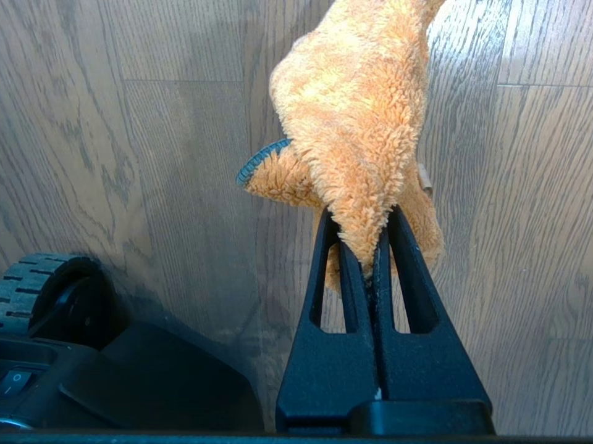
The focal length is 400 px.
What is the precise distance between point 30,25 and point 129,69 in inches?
3.94

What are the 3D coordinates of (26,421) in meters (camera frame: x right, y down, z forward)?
(-0.198, 0.147, 0.307)

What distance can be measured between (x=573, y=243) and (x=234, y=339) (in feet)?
1.41

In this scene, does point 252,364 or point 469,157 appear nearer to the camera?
point 469,157

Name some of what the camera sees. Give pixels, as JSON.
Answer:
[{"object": "cloth", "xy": [358, 123]}]

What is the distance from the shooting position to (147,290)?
20.53 inches

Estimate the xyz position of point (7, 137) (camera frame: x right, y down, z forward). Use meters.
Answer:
(-0.316, -0.093, 0.461)

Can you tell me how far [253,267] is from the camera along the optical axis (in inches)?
19.09

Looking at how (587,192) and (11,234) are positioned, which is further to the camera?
(11,234)

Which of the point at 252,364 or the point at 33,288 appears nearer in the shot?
the point at 33,288

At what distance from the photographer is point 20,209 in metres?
0.50

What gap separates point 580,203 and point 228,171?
1.248ft

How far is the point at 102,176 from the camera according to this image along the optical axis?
46.5 cm

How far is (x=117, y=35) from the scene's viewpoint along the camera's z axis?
1.310ft

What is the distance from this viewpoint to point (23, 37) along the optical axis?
16.27 inches

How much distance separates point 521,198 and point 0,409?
0.50 meters

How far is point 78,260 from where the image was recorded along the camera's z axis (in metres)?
0.47

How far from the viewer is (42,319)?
1.384ft
